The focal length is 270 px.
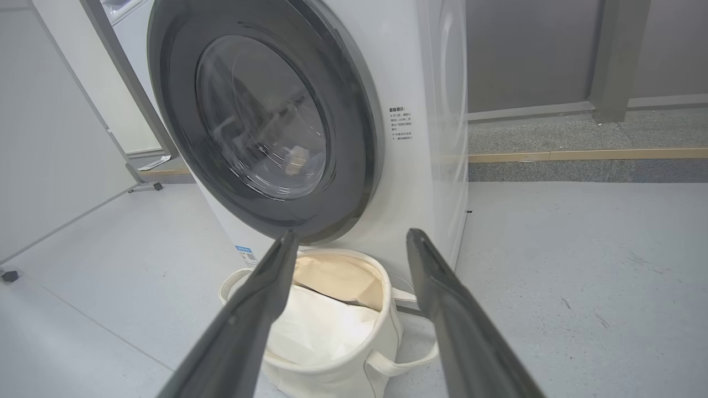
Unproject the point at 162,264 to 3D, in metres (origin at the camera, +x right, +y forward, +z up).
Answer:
(-0.773, 1.097, -0.282)

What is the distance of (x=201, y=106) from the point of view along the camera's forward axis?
0.546m

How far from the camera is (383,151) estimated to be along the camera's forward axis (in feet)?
1.359

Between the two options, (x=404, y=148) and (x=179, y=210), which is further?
(x=179, y=210)

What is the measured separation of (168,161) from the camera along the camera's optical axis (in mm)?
2171

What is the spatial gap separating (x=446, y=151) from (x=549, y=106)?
0.898 meters

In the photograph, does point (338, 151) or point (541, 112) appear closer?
point (338, 151)

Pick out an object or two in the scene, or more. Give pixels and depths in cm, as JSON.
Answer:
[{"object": "grey frame leg", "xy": [134, 172], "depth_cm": 199.0}]

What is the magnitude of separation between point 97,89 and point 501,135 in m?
2.950

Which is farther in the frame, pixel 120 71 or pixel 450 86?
pixel 120 71

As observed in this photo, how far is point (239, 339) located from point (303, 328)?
1.816ft

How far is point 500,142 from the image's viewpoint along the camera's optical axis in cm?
101.6

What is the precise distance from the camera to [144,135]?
229.7cm

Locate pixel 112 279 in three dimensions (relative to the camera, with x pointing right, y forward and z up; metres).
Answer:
(-0.978, 1.078, -0.343)

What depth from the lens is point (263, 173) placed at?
628 mm

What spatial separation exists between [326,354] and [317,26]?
0.548 meters

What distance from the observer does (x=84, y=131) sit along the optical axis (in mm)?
1696

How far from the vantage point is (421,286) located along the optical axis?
0.290 ft
